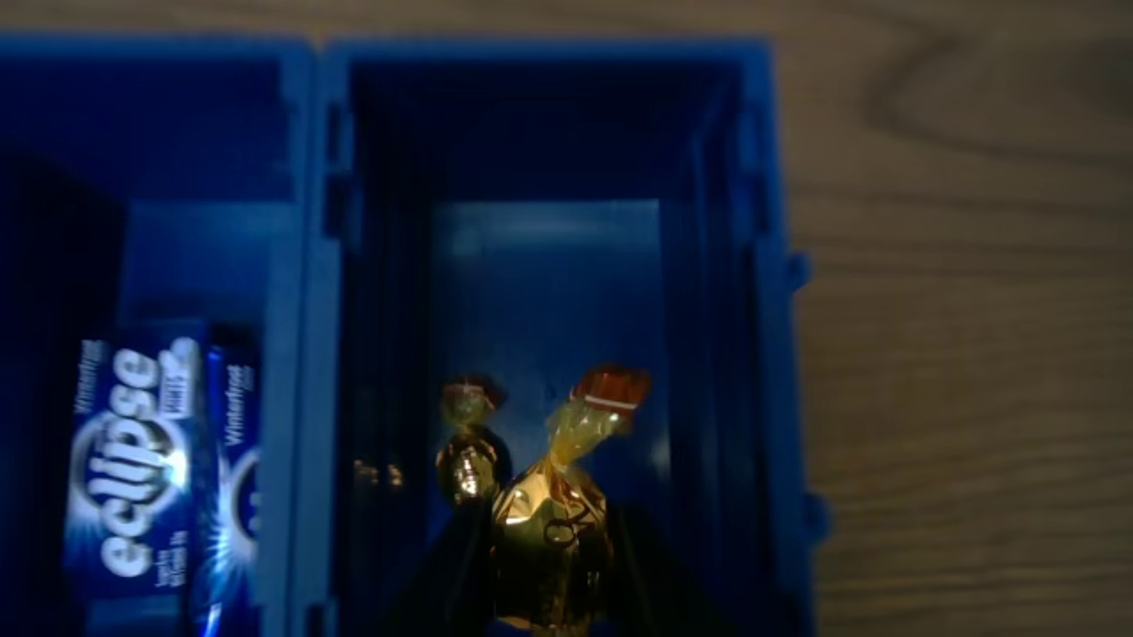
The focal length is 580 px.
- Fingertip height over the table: 9.3 cm
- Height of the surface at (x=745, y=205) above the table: 7.5 cm
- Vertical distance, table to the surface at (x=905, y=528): 0.0 cm
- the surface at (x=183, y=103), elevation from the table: 6.0 cm
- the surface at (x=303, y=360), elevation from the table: 7.9 cm
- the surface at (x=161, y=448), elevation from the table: 2.7 cm
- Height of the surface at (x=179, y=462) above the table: 2.7 cm
